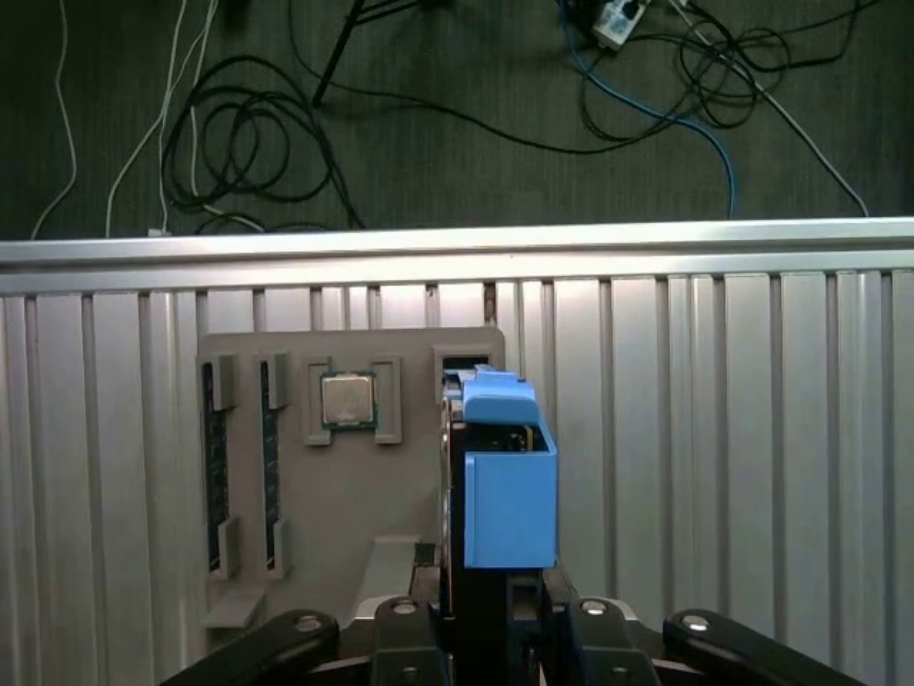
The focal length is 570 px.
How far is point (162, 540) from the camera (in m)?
0.394
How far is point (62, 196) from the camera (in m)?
1.241
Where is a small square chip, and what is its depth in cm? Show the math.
Pixel: (347, 393)
Endpoints: (348, 373), (348, 428)
Apparent size = 428 - 373 = 55 px
Real size: about 3.6 cm
Distance = focal length * real size / apparent size = 570 * 3.6 / 55 = 37.3 cm
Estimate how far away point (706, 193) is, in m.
1.239
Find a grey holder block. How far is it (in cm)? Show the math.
Pixel: (386, 365)
Endpoints: (386, 354), (388, 443)
Apparent size = sqrt((388 - 386)^2 + (443 - 354)^2) = 89 px
Real size: about 5.8 cm
Distance = focal length * real size / apparent size = 570 * 5.8 / 89 = 37.1 cm
